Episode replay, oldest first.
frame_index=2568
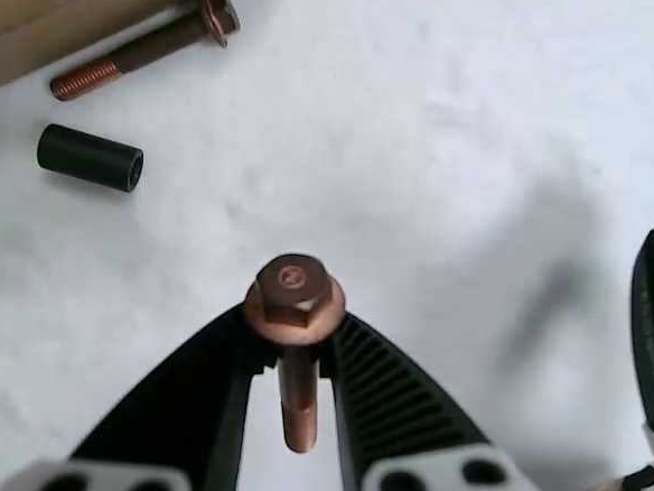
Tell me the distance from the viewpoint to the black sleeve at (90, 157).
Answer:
19.1 cm
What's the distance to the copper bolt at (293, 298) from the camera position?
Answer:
11.2 cm
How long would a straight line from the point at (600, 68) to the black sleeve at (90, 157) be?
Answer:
20.5 cm
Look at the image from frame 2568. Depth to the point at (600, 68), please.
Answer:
20.7 cm
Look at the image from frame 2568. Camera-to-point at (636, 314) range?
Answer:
17.8 cm
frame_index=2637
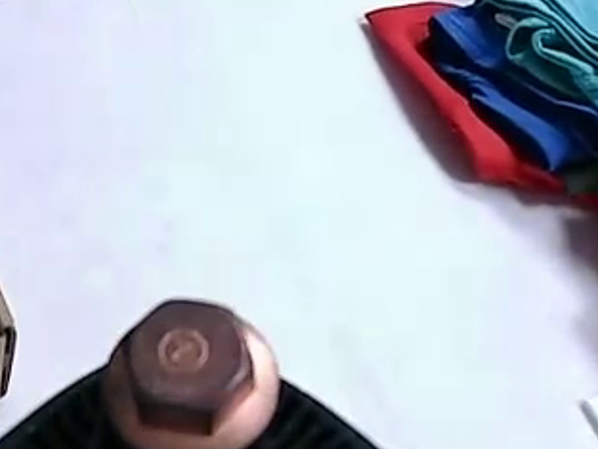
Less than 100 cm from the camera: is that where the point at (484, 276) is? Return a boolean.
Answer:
true
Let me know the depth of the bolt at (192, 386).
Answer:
10.5 cm
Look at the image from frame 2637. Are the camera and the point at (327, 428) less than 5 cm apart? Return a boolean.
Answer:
false
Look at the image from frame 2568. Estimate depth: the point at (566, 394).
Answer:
24.4 cm
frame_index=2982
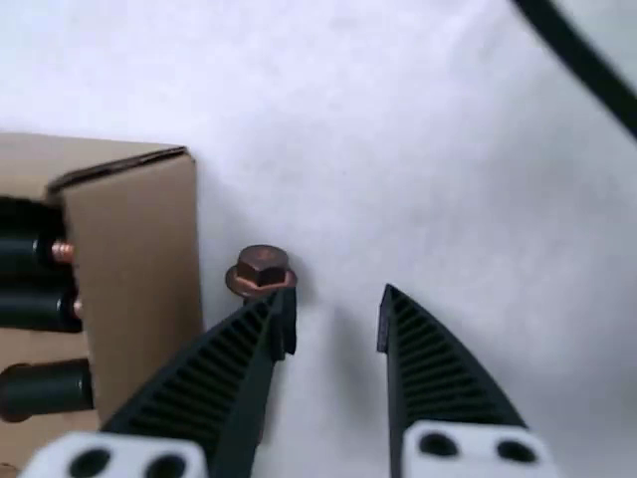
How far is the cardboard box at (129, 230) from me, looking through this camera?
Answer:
10.9 cm
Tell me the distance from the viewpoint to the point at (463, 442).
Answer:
7.4 cm
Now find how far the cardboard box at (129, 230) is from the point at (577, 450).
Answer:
14.6 cm
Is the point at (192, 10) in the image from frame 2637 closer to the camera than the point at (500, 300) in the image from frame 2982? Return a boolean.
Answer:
false
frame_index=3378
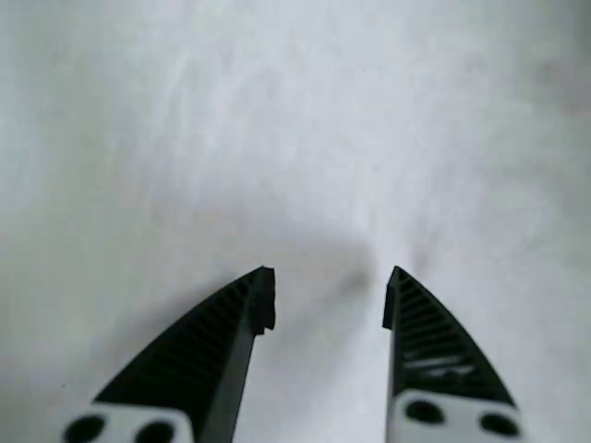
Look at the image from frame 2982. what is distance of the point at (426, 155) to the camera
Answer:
12.4 cm
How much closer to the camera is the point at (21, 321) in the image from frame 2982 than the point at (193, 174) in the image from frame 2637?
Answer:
28.0 cm
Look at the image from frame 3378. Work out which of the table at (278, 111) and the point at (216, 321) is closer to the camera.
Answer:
the point at (216, 321)
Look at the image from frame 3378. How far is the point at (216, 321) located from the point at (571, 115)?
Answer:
12.5 cm
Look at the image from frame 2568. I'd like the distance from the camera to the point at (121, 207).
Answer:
21.2 cm
